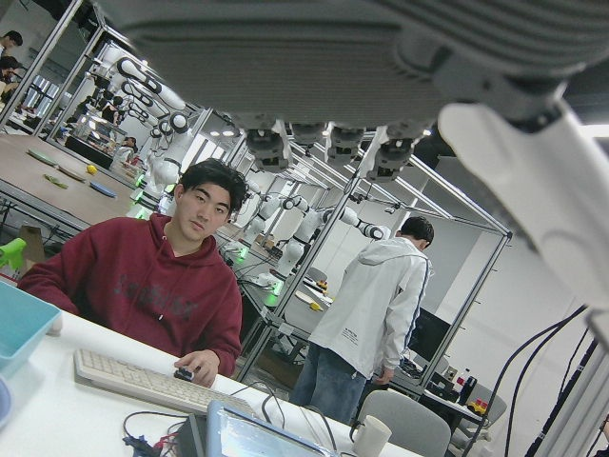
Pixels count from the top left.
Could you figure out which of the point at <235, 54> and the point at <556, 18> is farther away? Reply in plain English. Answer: The point at <235, 54> is deeper.
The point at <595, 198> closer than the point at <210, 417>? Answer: Yes.
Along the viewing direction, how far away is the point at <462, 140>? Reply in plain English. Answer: The depth is 107 mm.
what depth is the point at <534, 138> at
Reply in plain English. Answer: That's 99 mm.
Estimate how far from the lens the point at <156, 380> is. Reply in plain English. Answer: Depth: 949 mm.
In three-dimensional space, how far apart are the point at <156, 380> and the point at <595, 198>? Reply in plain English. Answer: Best guess: 991 mm.
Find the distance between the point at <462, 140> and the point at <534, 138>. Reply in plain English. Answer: Approximately 16 mm.
